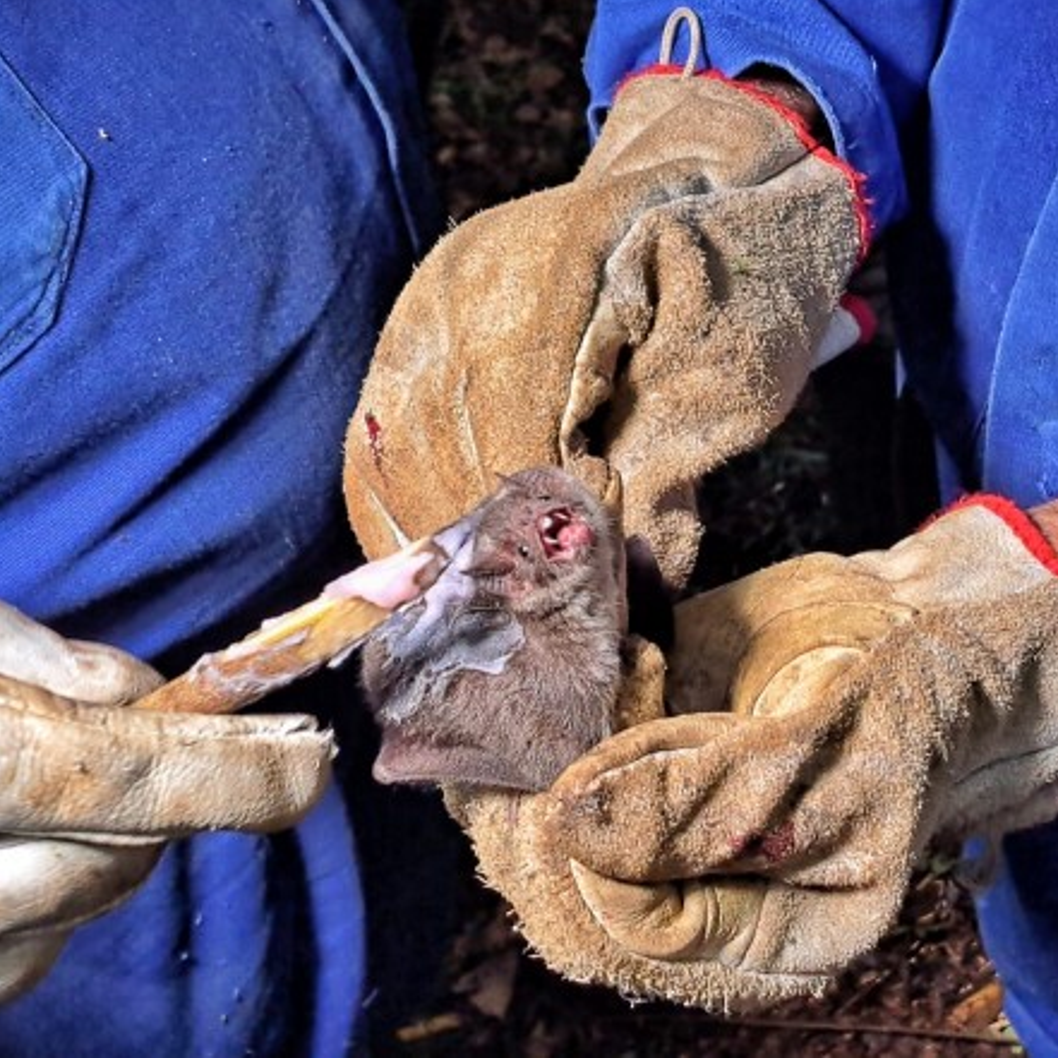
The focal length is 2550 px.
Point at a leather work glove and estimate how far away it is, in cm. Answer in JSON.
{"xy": [816, 761], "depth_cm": 68.7}
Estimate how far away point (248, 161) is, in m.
0.835
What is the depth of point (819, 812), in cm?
68.7
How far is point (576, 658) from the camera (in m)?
0.700
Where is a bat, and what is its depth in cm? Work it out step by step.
Location: (505, 644)
Edge pixels: (430, 783), (586, 488)
Size in the image = sqrt((586 - 430)**2 + (783 - 488)**2) = 334 px
Actual size ~ 9.2 cm
Depth = focal length * actual size / size in the image = 2550 * 9.2 / 334 = 70.2 cm
